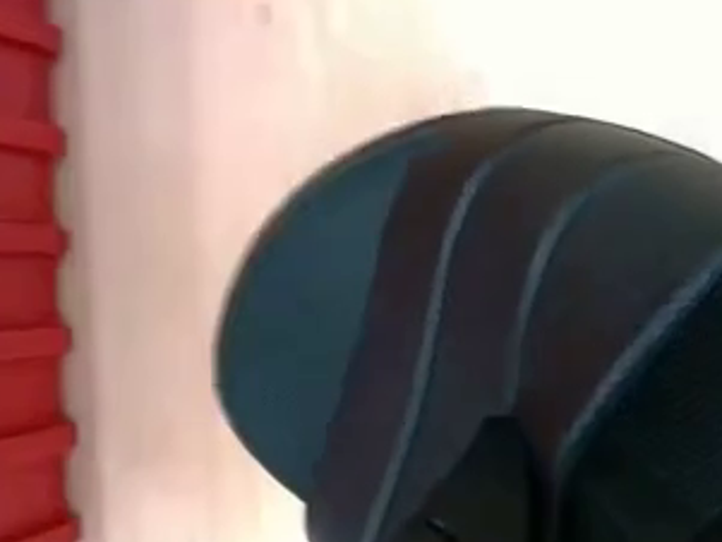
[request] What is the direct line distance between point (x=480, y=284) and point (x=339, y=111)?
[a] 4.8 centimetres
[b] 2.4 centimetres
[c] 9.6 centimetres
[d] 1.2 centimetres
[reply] [c]
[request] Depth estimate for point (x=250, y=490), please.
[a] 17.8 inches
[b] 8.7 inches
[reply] [b]
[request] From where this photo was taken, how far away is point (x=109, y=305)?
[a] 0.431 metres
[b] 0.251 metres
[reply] [b]
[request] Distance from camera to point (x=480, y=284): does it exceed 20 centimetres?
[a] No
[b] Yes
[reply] [a]
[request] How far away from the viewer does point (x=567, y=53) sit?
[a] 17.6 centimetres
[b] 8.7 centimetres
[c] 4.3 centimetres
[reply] [a]
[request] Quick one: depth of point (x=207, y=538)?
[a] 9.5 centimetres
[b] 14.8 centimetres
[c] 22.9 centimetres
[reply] [c]
